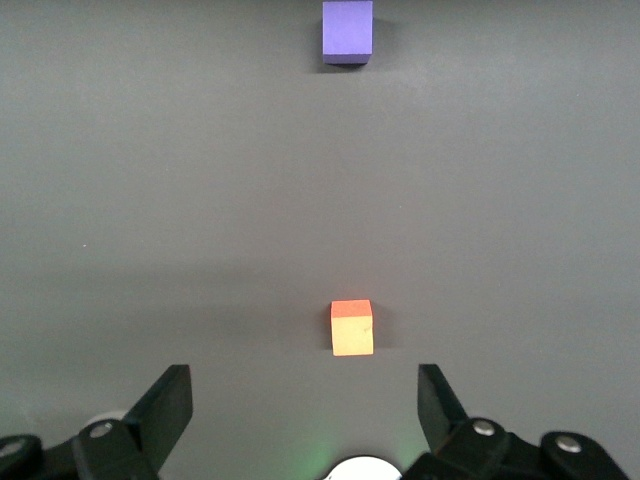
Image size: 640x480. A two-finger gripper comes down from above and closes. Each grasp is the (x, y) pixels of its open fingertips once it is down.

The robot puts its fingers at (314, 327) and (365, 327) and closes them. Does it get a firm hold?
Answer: No

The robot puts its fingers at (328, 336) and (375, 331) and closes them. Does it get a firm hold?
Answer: Yes

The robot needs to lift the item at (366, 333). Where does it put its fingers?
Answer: [[326, 327], [377, 325]]

